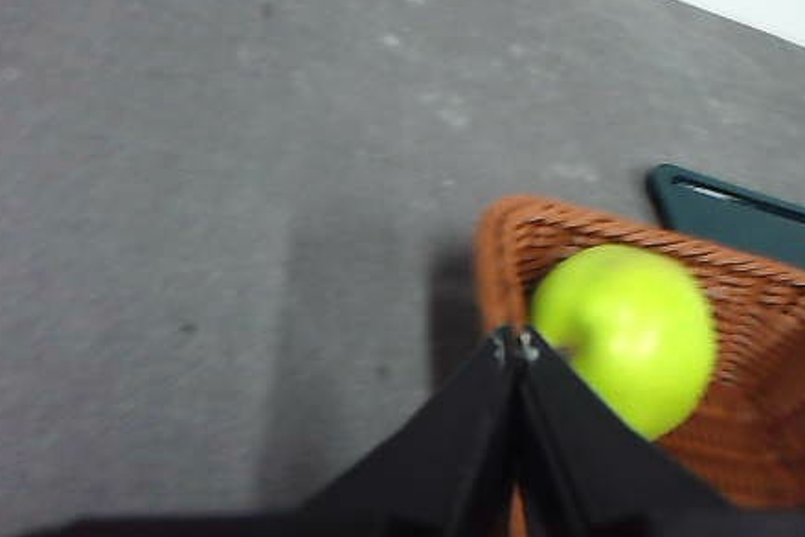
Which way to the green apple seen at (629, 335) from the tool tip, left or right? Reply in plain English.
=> The green apple seen at (629, 335) is positioned to the gripper's right.
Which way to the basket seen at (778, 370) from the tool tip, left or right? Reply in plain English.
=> The basket seen at (778, 370) is positioned to the gripper's right.
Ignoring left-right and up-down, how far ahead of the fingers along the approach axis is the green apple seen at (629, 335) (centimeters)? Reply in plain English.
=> In the pointing direction, the distance still to close between the jaws and the green apple seen at (629, 335) is 14.0 cm.
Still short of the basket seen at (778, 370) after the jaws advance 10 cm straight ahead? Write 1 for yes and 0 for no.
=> 1
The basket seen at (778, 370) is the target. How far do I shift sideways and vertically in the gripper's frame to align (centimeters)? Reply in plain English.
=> To center the basket seen at (778, 370) on the tool axis, the gripper moves 12.1 cm to the right and 14.6 cm down.
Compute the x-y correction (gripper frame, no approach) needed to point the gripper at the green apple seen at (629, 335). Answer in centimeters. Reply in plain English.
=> Aligning the claw with the green apple seen at (629, 335) in gripper coordinates takes 3.7 cm to the right and 7.4 cm down.
